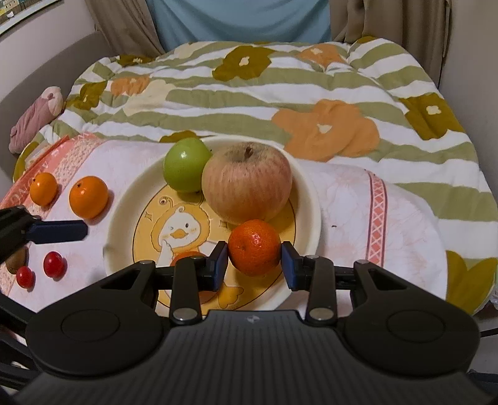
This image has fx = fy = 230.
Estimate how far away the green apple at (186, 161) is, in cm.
23.0
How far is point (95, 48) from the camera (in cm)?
108.8
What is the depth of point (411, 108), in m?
0.556
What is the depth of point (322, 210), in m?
0.215
